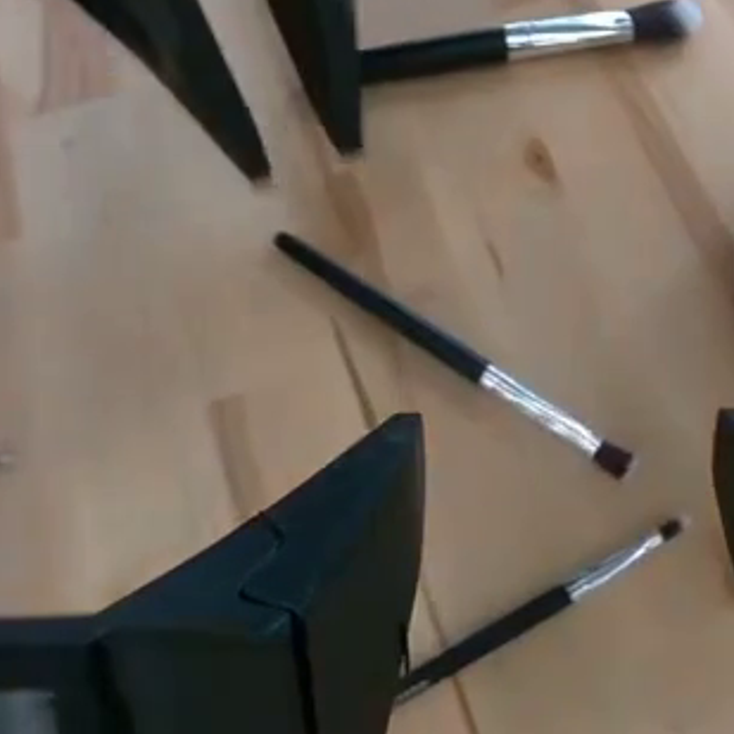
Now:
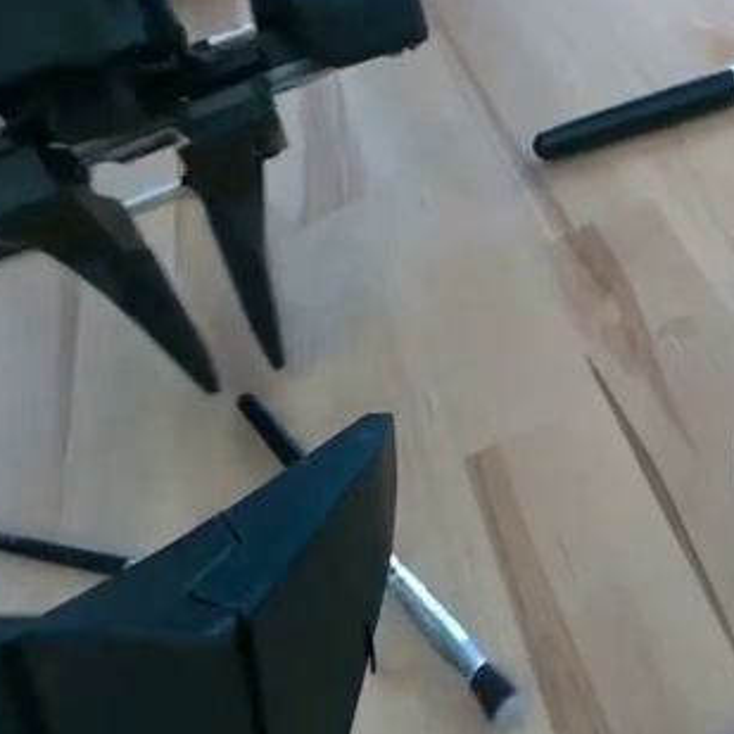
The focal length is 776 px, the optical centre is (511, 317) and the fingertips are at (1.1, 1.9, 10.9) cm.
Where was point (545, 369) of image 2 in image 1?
[289, 322]
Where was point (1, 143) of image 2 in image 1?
out of view
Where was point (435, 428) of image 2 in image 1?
[179, 372]
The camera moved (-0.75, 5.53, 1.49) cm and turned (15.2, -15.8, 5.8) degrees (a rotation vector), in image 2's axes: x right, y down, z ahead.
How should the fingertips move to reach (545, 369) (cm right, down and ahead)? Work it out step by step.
Match in image 1: (289, 322)
Lens distortion: small
Without the rotation = (289, 322) rotated by (-15.2, 15.8, -5.8) degrees = (518, 542)
Shift in y = 542 - 369 = 173 px
Pixels from centre = 542 - 317 = 225 px
Depth = (focal length · move down - pixels from centre · move ahead) / shift = (776 · 5.53 - 225 · 1.49) / 173 = (4291.28 - 335.25) / 173 = 3956.03 / 173 = 22.9 cm
Right of the camera = (x - centre x) · depth / focal length = (545 - 511) · 22.9 / 776 = 1.0 cm
Down from the camera = (y - centre y) · depth / focal length = (369 - 317) · 22.9 / 776 = 1.5 cm
From the fingertips = (right, down, depth) - fingertips = (1.0, 1.5, 22.9) - (1.1, 1.9, 10.9) = (-0.1, -0.4, 12.0) cm
Would the fingertips close on that exact spot? no
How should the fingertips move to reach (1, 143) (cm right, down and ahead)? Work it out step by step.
Match in image 1: out of view, so can't triangulate
Depth by eye ≈ 20.8 cm
Right of the camera ≈ -13.9 cm
Down from the camera ≈ -4.7 cm
From the fingertips = (right, down, depth) - fingertips = (-13.9, -4.7, 20.8) - (1.1, 1.9, 10.9) = (-15.0, -6.6, 9.9) cm
Would the fingertips close on that exact spot? no
